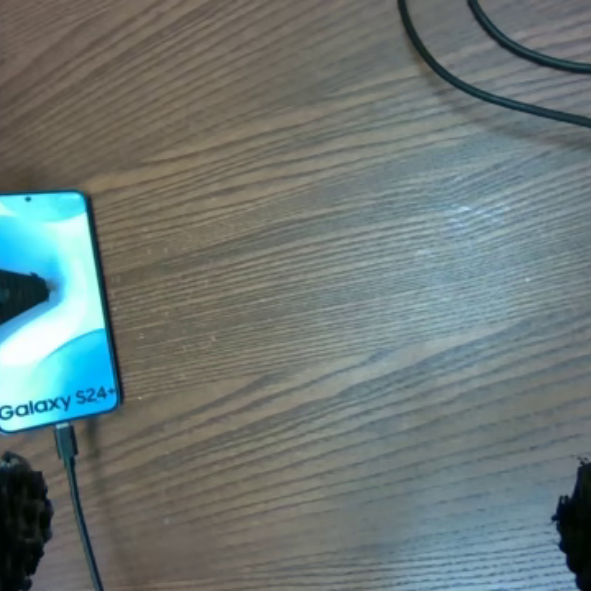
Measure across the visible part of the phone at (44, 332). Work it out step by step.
Physical span ≈ 15.8 cm
Edges: (23, 194), (59, 421)
Apparent span = sqrt((59 - 23)^2 + (421 - 194)^2) = 230 px
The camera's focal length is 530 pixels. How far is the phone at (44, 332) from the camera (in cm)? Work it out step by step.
Distance from the camera = focal length * physical span / apparent span = 530 * 15.8 / 230 = 36.4 cm
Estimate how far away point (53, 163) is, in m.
0.40
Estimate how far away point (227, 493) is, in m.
0.34
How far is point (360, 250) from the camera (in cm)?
32.6
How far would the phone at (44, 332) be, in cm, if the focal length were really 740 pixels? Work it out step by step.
Distance from the camera = focal length * physical span / apparent span = 740 * 15.8 / 230 = 50.8 cm
